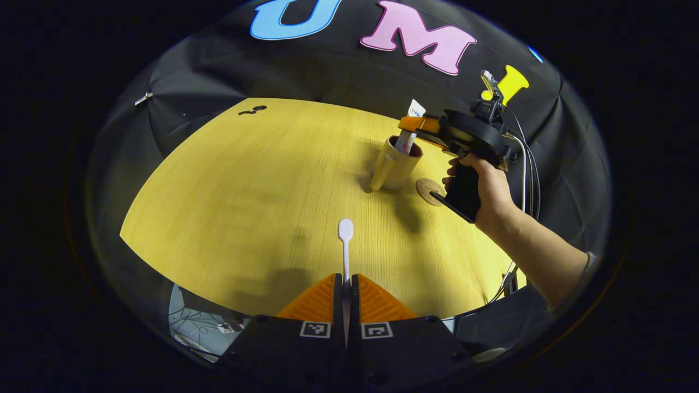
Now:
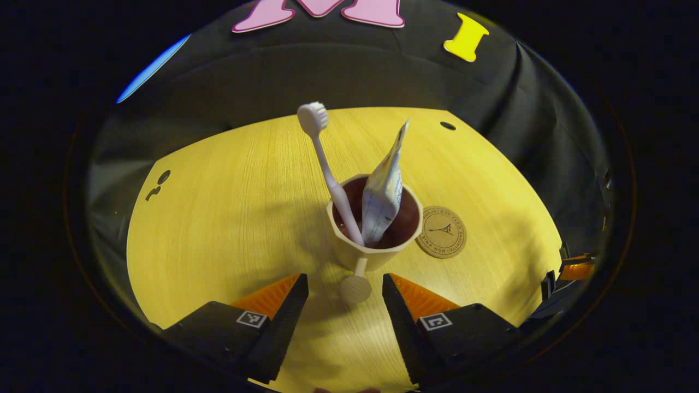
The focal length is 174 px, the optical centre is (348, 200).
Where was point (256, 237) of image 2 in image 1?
[329, 153]
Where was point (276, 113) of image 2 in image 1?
[355, 105]
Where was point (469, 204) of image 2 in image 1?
hidden
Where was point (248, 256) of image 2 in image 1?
[320, 158]
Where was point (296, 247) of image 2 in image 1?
[350, 163]
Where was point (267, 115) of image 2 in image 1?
[348, 105]
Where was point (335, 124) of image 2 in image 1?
[391, 127]
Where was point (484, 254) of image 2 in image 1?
[453, 215]
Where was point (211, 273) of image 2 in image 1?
[289, 158]
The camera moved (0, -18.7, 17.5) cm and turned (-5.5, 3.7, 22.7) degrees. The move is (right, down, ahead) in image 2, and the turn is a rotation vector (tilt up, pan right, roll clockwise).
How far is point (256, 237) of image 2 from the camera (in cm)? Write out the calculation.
In image 1: (329, 153)
Lens distortion: too large to triangulate
Estimated depth: about 20.6 cm
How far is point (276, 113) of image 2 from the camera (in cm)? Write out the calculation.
In image 1: (355, 105)
Lens distortion: too large to triangulate
Estimated depth: about 37.2 cm
